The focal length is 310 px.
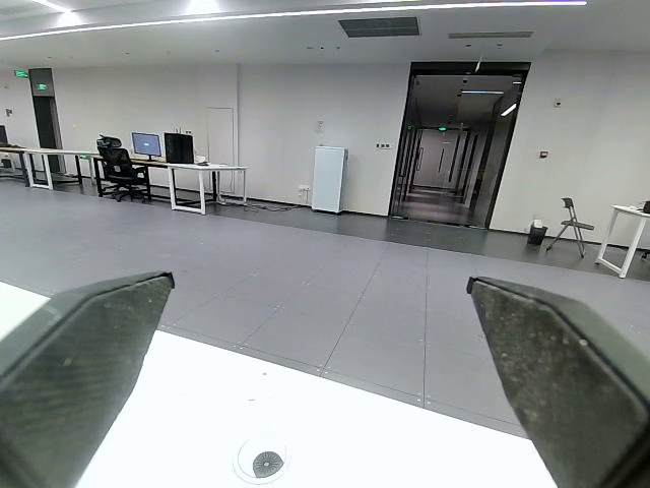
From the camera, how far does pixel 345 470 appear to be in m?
0.30

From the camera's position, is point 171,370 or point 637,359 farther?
point 171,370

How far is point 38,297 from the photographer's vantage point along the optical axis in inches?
22.52

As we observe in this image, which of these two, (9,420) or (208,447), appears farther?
(208,447)

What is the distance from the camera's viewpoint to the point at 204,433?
33.1 cm

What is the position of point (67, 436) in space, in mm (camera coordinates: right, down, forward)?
(-48, 33, 57)

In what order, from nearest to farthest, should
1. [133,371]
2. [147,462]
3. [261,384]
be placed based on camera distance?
[133,371] < [147,462] < [261,384]

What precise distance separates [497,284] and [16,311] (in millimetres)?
724

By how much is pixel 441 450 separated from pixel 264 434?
0.628 feet

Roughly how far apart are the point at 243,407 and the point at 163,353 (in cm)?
16.7

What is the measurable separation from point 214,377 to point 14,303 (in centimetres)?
43.6

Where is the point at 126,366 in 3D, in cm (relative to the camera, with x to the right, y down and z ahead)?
(-4.8, 2.5, 7.5)

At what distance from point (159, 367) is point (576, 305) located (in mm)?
473

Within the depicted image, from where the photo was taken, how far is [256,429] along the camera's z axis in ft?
1.12

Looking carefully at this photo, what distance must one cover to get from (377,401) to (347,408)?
0.04m

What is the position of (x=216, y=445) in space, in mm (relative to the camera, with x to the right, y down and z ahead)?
(-110, 190, 319)

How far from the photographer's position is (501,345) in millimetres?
81

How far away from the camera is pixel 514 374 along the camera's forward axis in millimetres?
76

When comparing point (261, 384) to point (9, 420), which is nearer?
point (9, 420)

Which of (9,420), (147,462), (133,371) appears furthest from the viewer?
(147,462)

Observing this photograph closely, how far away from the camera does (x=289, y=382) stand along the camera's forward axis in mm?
415

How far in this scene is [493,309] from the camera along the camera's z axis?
0.08 metres

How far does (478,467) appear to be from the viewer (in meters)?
0.32
